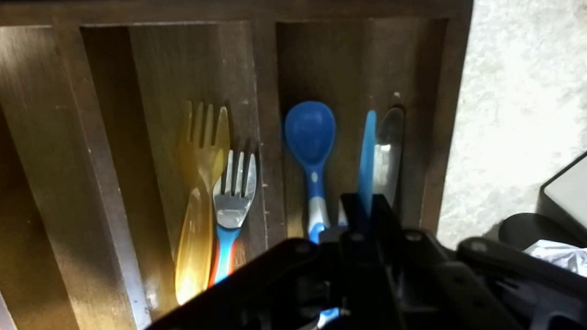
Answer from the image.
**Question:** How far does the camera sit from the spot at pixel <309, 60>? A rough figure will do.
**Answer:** 181 mm.

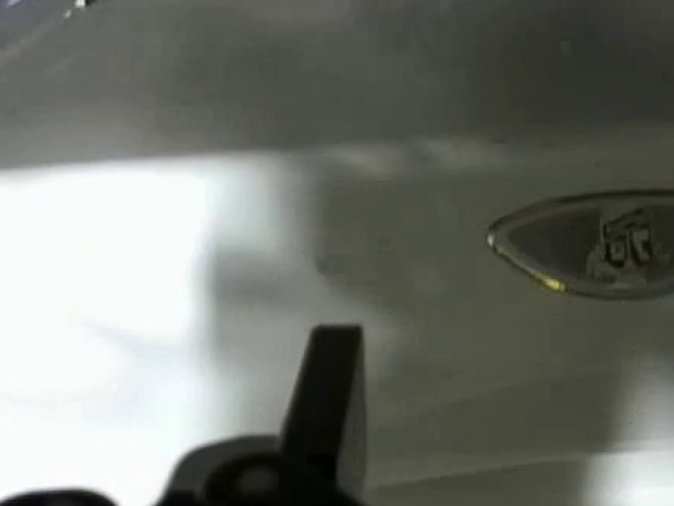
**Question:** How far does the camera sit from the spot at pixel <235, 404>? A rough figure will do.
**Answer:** 401 mm.

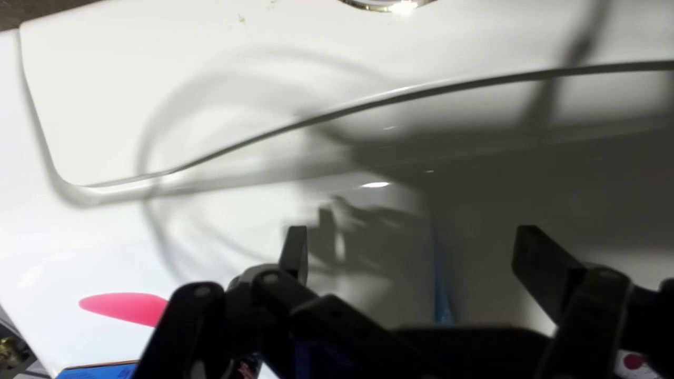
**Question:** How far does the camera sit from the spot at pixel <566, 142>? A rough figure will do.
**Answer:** 234 mm.

